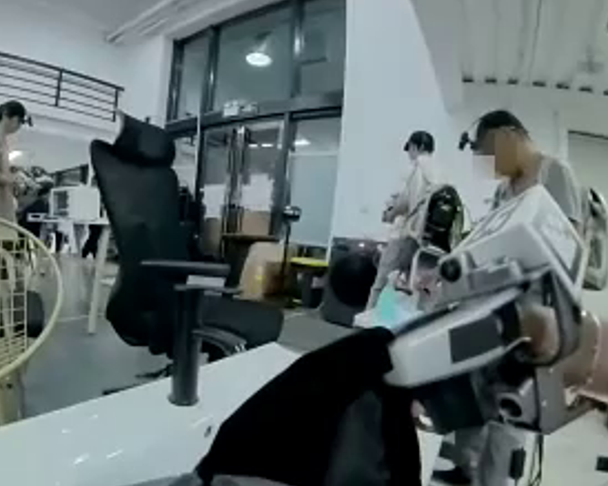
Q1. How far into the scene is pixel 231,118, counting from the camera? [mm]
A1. 5291 mm

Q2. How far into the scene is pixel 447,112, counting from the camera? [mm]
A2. 3719 mm

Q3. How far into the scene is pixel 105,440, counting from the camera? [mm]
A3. 300 mm

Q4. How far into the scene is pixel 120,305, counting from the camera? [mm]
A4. 905 mm

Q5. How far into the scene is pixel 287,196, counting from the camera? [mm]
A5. 4896 mm

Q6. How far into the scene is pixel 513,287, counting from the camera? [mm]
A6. 215 mm

